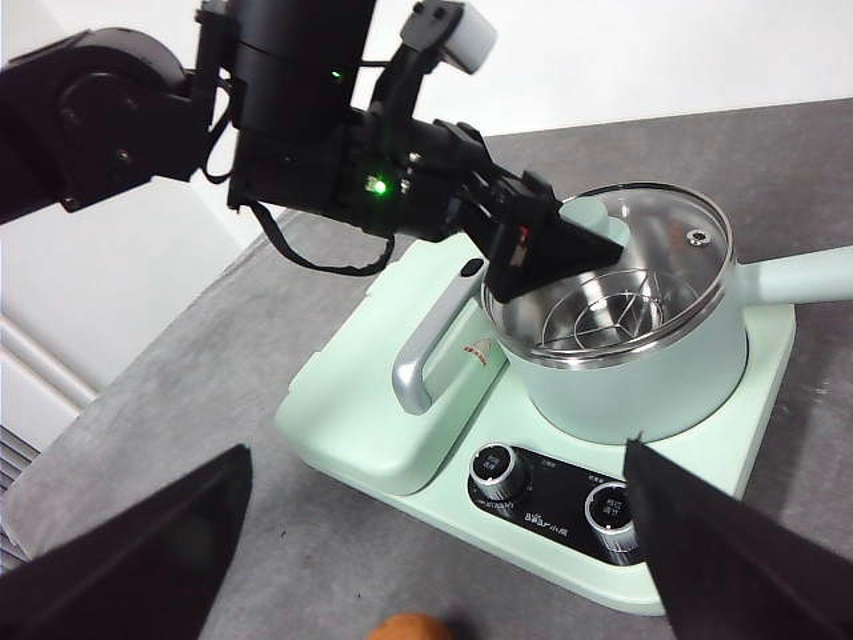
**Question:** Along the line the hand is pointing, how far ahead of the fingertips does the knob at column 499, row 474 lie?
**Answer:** About 0.224 m along the axis.

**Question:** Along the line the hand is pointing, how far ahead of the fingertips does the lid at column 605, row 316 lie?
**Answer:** About 0.254 m along the axis.

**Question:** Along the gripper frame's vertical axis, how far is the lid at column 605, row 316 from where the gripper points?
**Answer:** Shift 0.066 m down.

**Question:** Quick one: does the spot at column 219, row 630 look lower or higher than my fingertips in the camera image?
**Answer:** In the camera image, the spot at column 219, row 630 appears lower than the fingertips.

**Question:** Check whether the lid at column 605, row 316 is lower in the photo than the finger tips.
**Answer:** No.

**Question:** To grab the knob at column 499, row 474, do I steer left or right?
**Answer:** Right, as far as I can tell.

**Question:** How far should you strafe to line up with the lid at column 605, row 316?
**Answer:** My estimate is 0.107 m to the right.

